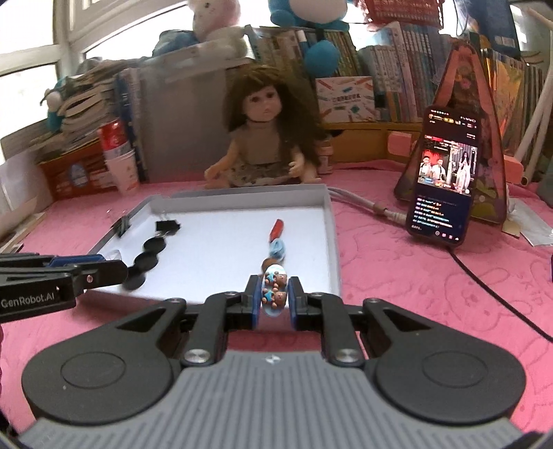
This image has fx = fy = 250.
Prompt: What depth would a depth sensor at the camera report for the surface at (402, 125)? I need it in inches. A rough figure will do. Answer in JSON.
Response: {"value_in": 18}

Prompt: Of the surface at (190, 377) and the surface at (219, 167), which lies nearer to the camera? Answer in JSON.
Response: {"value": "surface at (190, 377)"}

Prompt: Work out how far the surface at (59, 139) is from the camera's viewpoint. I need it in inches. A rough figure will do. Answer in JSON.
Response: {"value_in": 20}

